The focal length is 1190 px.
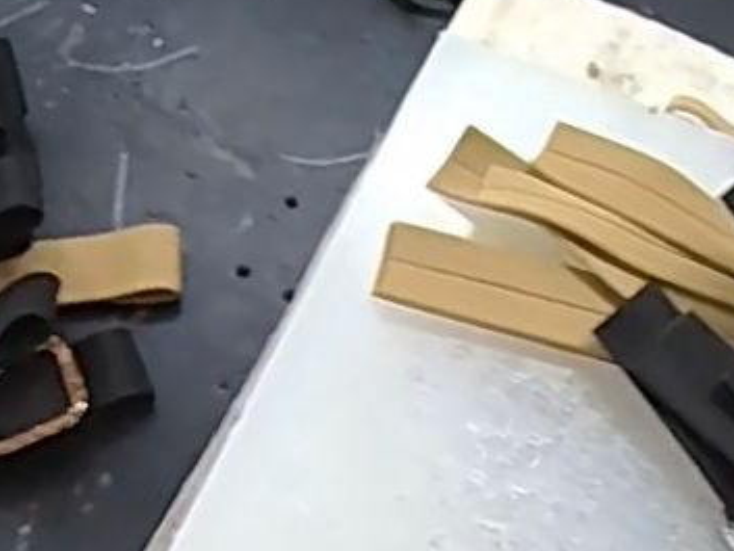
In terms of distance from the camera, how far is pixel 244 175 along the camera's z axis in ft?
1.156

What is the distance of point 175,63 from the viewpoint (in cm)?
37.0

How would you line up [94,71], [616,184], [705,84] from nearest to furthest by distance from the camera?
[616,184], [705,84], [94,71]

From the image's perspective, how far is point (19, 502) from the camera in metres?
0.306

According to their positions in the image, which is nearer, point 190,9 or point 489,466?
point 489,466

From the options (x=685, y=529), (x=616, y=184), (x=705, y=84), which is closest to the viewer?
(x=685, y=529)

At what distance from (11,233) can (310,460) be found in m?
0.106

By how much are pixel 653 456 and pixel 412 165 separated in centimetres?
9.2

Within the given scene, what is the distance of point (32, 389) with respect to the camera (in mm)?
309

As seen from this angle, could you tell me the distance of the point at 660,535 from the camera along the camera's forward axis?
257 mm

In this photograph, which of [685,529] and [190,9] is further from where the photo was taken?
[190,9]

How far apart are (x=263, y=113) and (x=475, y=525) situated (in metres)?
0.156

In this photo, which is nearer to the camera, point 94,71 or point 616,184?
point 616,184

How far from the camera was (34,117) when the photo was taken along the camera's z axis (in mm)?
357

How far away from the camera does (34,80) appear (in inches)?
14.21

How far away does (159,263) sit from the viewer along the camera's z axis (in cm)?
32.9

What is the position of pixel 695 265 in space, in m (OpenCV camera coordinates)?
(0.075, -0.002, 0.268)

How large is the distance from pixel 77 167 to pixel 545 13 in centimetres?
14.3

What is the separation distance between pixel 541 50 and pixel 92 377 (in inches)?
5.94

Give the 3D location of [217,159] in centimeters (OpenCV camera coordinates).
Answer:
(-4.4, -3.4, 35.5)

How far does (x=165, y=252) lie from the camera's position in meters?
0.332

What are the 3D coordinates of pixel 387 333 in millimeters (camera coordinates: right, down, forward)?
(5, 13, 277)

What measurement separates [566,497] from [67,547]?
12.4 centimetres
